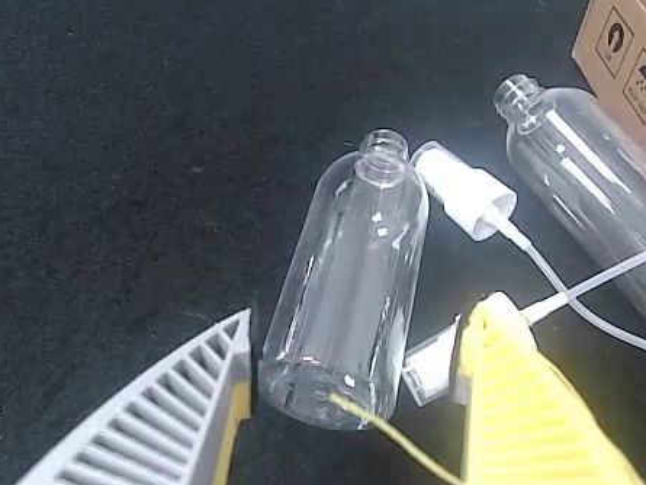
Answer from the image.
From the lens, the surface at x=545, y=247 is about 0.276 metres away.
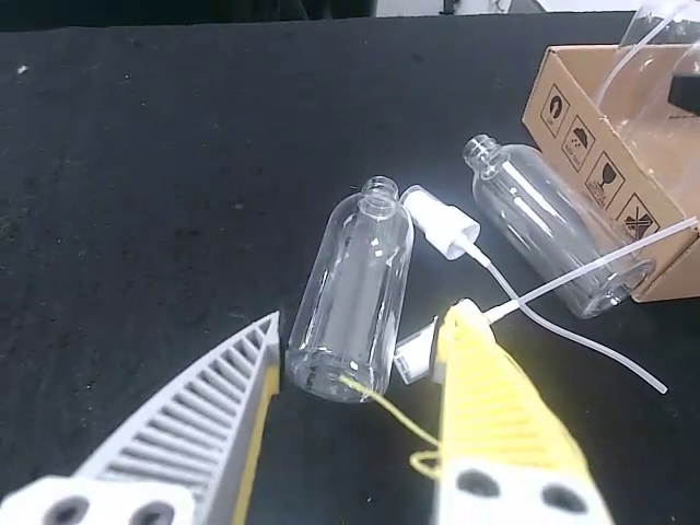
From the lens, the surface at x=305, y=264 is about 0.272 metres away.
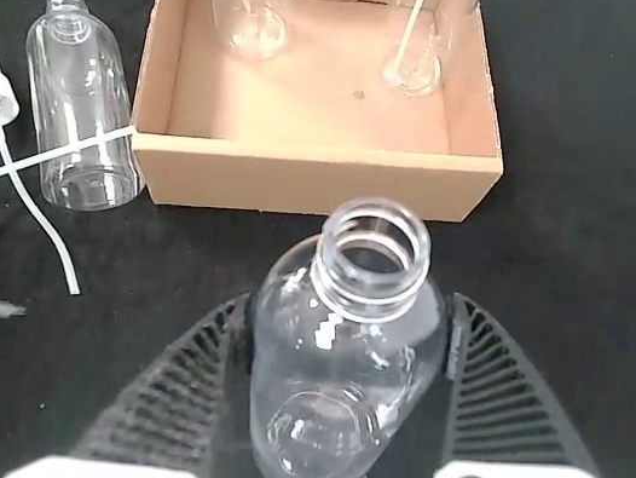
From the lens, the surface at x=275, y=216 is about 0.263 metres away.
